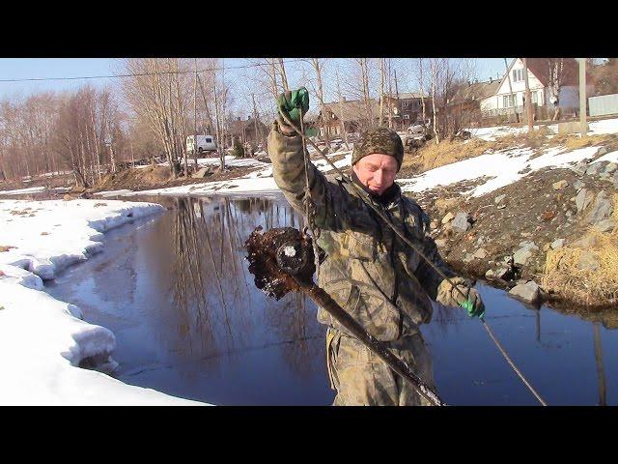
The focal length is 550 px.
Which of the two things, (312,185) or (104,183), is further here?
(104,183)

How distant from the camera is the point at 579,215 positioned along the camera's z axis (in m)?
10.2

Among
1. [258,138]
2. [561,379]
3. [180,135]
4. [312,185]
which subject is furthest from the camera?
[258,138]

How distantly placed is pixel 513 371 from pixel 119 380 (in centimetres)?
449

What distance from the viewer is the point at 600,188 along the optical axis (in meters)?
10.4

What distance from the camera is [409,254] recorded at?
296 centimetres

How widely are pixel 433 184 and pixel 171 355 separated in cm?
1265

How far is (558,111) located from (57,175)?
5101 cm

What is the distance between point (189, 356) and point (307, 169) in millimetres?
5167

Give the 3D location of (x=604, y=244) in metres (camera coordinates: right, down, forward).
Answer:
(4.65, 0.19, 8.57)

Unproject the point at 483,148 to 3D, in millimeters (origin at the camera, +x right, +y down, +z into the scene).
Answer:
(6849, -3282, 21453)

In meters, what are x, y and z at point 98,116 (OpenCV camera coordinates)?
(-19.26, -10.58, 50.06)

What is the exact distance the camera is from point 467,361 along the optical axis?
655cm

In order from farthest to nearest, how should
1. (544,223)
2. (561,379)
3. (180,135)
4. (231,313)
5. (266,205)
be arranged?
(180,135) > (266,205) > (544,223) > (231,313) > (561,379)

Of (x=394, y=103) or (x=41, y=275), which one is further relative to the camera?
(x=394, y=103)

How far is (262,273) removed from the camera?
271 centimetres

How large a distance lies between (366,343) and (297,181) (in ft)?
2.84

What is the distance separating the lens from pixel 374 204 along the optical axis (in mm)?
2822

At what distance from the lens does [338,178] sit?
2.97 m

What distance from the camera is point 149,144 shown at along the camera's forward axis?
6238 cm

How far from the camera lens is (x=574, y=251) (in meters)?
8.78

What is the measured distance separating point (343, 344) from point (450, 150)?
21493 millimetres
